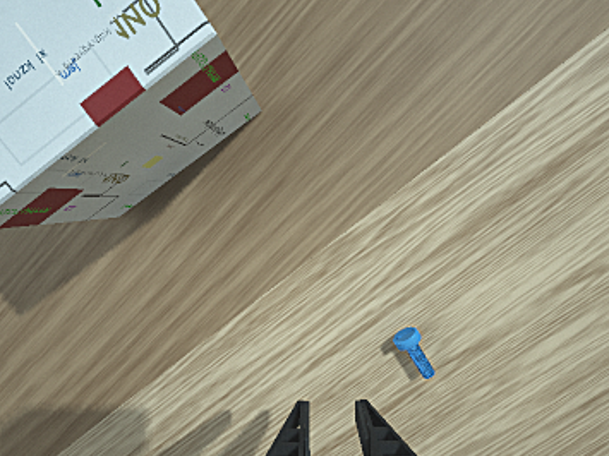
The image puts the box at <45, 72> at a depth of 10.3 cm.
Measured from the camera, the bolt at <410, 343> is 17.8 cm away.
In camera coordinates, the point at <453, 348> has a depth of 19.3 cm.
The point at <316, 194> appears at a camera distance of 18.8 cm.
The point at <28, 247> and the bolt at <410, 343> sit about 22.3 cm from each other.
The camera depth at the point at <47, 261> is 19.6 cm.
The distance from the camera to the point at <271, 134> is 18.7 cm.
